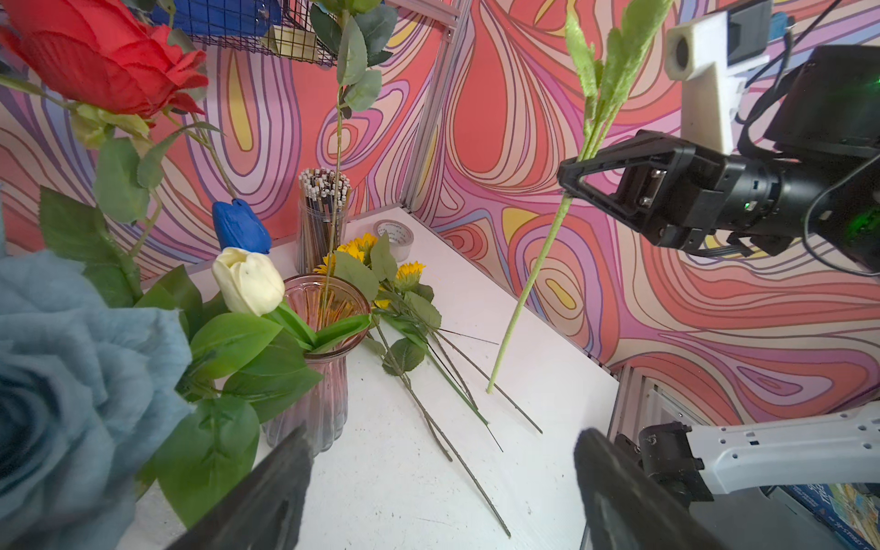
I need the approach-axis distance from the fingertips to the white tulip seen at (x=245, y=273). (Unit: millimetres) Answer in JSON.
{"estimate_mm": 95}
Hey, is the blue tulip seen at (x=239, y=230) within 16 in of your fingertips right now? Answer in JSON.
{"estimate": true}
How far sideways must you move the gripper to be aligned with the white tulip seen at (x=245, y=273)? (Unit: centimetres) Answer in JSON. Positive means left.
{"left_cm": 11.3}
